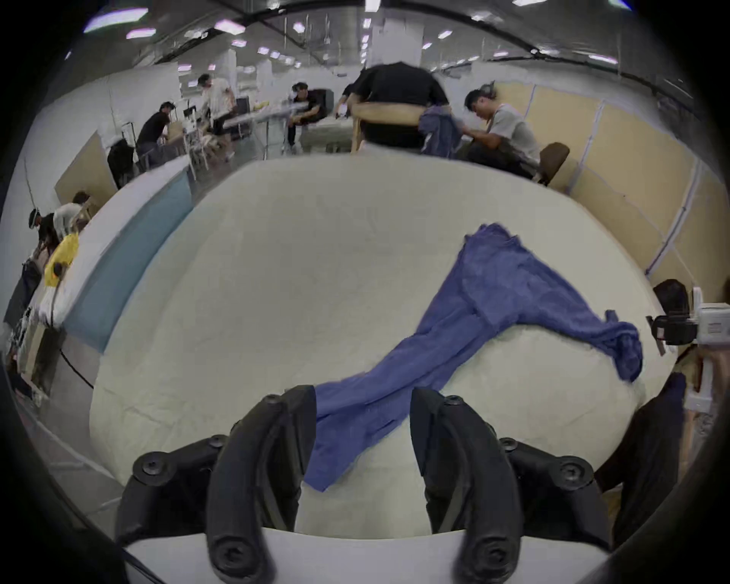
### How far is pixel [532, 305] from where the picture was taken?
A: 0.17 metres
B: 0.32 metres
B

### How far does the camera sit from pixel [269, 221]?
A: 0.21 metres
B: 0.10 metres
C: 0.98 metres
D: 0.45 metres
D

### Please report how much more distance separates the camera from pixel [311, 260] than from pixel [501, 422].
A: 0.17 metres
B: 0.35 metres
A

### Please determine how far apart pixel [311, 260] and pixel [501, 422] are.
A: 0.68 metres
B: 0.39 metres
B

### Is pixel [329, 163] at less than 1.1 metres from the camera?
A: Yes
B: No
A

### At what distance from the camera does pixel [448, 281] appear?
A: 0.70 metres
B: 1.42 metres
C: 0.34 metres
C

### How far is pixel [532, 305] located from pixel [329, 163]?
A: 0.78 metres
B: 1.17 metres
A

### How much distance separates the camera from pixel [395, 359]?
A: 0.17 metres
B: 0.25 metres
B

